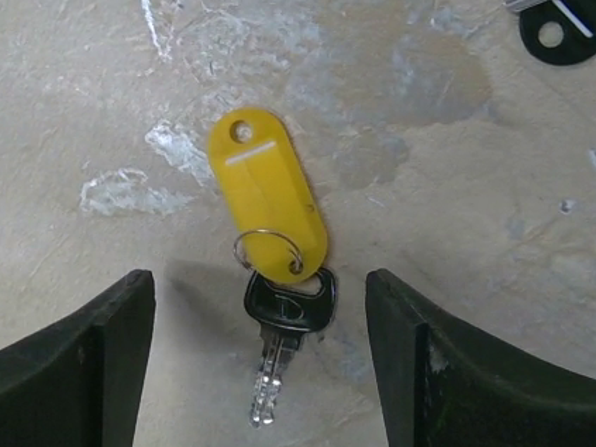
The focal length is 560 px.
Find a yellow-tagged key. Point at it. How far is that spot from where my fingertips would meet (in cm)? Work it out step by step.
Where the fingertips would meet: at (258, 280), depth ~ 15.0 cm
Yellow-tagged key: at (255, 164), depth ~ 14.8 cm
Forward = object depth - fingertip depth = 14.8 - 15.0 = -0.2 cm
Right of the fingertips ~ -0.1 cm
Down from the fingertips ~ -3.1 cm
Distance = sqrt(forward**2 + right**2 + down**2) = sqrt((-0.2)**2 + (-0.1)**2 + (-3.1)**2) = 3.1 cm
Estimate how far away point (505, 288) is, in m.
0.149
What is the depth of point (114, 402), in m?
0.109
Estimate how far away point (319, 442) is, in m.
0.164
